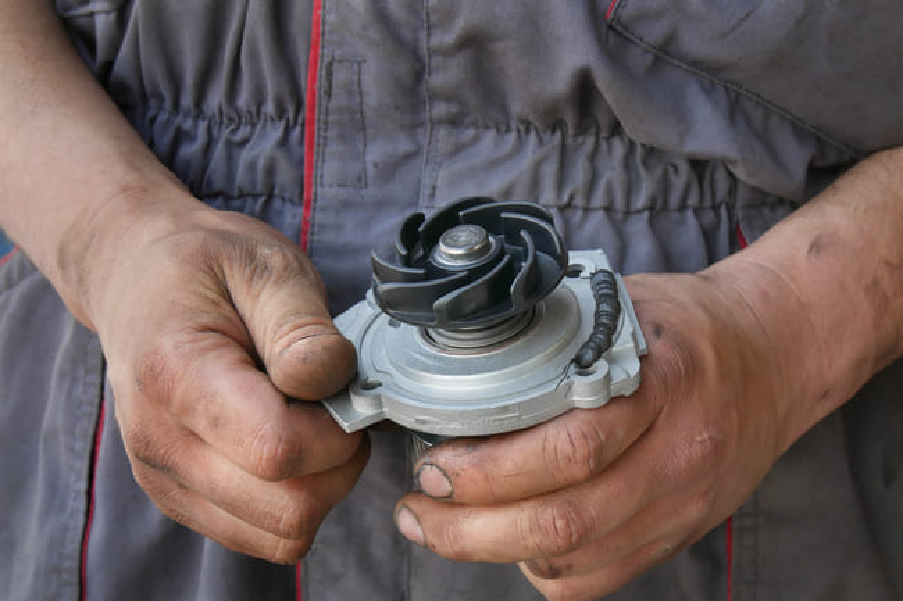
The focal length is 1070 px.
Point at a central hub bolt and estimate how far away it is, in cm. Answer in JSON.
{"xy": [463, 246], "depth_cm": 32.5}
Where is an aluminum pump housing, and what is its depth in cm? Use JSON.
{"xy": [485, 326], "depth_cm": 33.1}
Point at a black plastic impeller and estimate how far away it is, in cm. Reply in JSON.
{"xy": [470, 264], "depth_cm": 32.3}
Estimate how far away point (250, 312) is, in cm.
35.6
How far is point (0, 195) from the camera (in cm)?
43.6
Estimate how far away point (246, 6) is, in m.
0.422
